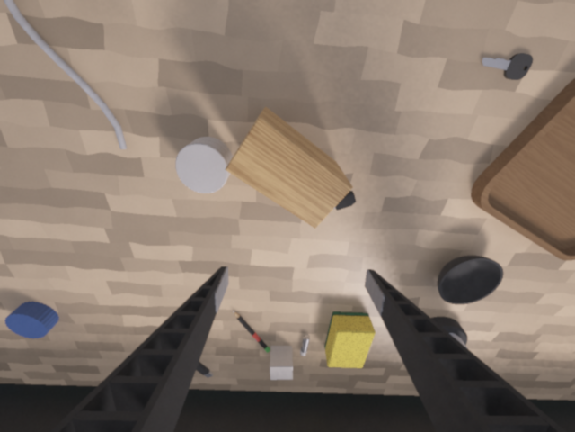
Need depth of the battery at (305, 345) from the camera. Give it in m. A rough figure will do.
Approximately 0.40 m.

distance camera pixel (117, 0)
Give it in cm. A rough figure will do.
Maybe 20 cm.

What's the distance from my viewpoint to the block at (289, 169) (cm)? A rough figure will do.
19 cm or so.

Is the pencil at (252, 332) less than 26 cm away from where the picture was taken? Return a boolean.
False

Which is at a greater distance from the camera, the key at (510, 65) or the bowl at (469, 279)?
The bowl is deeper.

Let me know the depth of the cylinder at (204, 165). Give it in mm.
233 mm.

